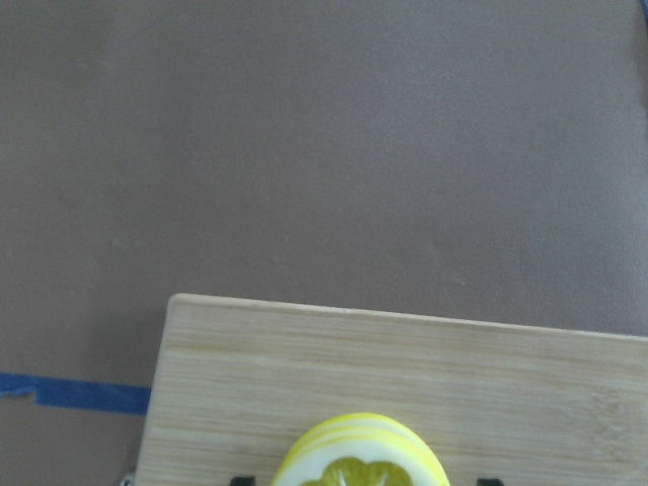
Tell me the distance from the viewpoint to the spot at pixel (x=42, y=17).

It's roughly 8.8 inches from the lens.

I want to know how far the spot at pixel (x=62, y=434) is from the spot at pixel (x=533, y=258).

Estimated: 7.7 inches.

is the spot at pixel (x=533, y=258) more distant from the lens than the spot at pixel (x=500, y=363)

Yes.

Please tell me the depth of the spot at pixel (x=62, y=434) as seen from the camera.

Looks like 6.8 inches.

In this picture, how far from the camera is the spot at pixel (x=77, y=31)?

Its depth is about 8.7 inches.

